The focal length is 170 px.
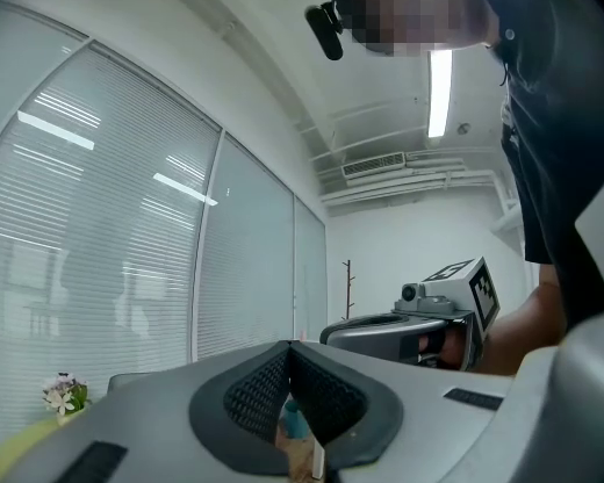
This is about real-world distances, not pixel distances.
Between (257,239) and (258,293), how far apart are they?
41.7cm

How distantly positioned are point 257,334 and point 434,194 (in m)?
3.34

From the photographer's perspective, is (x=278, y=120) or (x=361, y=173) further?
(x=361, y=173)

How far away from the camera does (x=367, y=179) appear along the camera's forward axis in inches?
97.58

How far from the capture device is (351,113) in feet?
6.83

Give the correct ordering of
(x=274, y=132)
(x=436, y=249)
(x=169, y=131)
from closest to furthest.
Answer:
1. (x=169, y=131)
2. (x=274, y=132)
3. (x=436, y=249)

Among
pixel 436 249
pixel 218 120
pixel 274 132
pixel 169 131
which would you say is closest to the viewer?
pixel 169 131

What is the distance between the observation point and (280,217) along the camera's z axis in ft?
5.58

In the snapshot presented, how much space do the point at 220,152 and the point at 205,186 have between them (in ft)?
1.05

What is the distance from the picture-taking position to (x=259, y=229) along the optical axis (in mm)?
1391

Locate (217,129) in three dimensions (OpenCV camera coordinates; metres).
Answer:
(-0.599, -0.837, 1.092)

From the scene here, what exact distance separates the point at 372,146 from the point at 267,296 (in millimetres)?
2723

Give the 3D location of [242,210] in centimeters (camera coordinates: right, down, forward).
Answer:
(-43.8, -23.2, 124.0)

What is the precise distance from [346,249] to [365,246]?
0.30 m

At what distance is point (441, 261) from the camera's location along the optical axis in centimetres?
227.9

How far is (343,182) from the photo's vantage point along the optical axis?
299.7cm

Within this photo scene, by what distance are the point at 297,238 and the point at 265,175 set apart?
2.512 feet

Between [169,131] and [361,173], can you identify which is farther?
[361,173]

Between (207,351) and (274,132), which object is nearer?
(207,351)

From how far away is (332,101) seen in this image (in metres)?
1.93

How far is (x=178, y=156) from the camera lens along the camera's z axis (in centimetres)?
81.8

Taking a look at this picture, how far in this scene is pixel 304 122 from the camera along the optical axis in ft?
7.54

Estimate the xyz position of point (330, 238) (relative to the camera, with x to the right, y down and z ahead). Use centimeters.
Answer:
(47.8, -5.1, 293.3)
